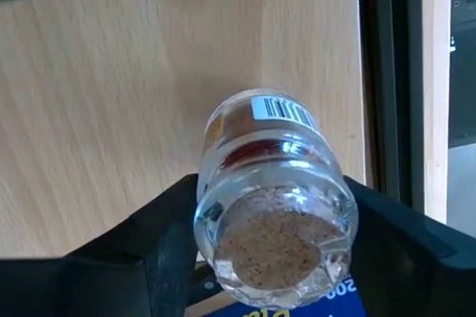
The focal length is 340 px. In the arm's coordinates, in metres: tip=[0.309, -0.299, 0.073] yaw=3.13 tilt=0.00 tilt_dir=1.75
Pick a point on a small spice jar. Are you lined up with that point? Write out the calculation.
Small spice jar: at (277, 213)
Spot straight below the gripper: (267, 188)
Error right in the picture ≈ -0.002 m
Error up in the picture ≈ 0.016 m, after correcting for the viewing angle (in raw pixels, the point is below the landing spot)
Picture right, in the arm's axes = (cos(yaw), sin(yaw)) = (cos(3.13), sin(3.13)) = (-1.000, 0.012)
Picture up, in the arm's axes = (-sin(yaw), cos(yaw)) = (-0.012, -1.000)
Move = error right × picture right + error up × picture up = -0.002 × (-1.000, 0.012) + 0.016 × (-0.012, -1.000) = (0.002, -0.016) m
New position = tip + move = (0.309, -0.299) + (0.002, -0.016) = (0.311, -0.315) m
Distance to move = √(0.002² + (-0.016)²) = 0.016 m
Lined up (within 0.02 m)? 0.016 < 0.02, so yes
